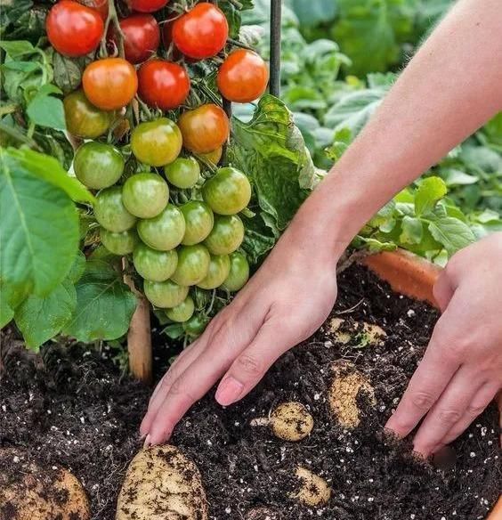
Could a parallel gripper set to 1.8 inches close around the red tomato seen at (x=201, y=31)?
yes

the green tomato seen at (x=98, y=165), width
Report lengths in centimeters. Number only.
3.0

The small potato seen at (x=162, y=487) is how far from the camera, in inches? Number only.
33.2

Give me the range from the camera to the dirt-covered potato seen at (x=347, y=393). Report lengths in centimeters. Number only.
91.0

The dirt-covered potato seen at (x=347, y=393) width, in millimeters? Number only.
32

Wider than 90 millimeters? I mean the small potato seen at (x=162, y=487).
no

